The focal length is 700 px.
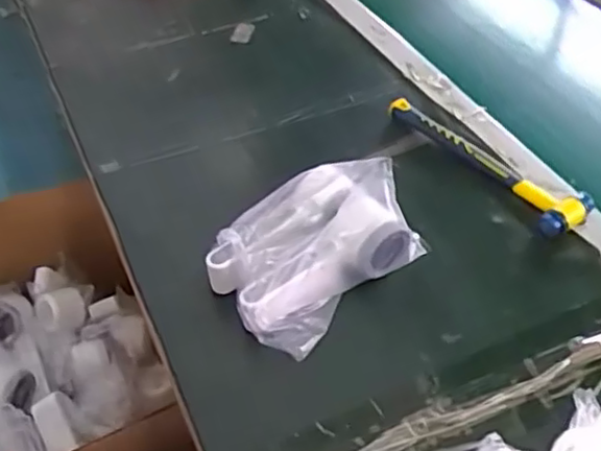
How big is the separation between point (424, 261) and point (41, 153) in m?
1.495

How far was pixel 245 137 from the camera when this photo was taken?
806 mm

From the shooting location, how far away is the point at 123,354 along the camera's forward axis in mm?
914

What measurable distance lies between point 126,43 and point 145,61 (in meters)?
0.048

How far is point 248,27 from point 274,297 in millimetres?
502

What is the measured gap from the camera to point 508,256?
669 millimetres

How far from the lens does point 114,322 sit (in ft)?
3.034

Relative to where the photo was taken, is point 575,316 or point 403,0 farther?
point 403,0

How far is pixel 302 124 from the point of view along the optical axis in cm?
82.3

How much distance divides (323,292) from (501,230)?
20.0 cm

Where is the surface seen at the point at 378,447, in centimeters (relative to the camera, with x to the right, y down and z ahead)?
(5.8, 16.7, 53.0)

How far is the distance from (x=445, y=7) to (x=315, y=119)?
38.70 inches

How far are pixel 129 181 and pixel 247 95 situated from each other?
20.1cm

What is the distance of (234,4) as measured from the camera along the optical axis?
3.267 feet

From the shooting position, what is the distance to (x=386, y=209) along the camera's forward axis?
0.627 meters

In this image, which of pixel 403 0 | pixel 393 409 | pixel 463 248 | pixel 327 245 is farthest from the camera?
pixel 403 0

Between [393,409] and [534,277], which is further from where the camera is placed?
[534,277]

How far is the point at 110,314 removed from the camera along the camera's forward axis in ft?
3.048

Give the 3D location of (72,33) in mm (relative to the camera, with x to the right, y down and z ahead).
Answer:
(-318, -267, 962)

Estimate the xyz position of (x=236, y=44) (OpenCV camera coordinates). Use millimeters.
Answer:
(-88, -247, 952)

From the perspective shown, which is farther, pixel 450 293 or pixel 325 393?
pixel 450 293

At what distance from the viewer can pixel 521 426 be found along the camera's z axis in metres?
0.536

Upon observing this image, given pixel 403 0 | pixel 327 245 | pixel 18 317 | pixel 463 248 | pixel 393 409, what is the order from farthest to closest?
pixel 403 0 > pixel 18 317 > pixel 463 248 > pixel 327 245 > pixel 393 409
